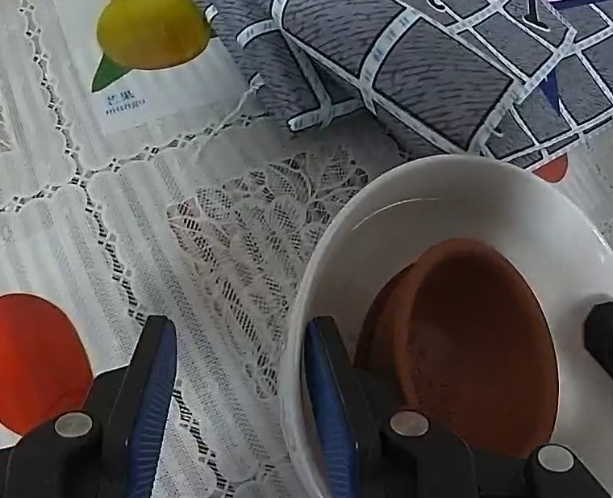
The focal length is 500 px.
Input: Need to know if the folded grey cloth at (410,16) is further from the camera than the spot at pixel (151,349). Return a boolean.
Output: true
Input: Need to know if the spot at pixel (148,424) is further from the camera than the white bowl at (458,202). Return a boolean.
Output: false
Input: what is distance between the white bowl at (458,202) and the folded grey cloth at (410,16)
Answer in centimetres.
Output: 6.2 centimetres
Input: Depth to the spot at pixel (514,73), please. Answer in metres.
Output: 0.204 metres
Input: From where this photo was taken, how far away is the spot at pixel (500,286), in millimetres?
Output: 139 millimetres
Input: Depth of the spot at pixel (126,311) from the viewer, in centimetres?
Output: 15.6 centimetres
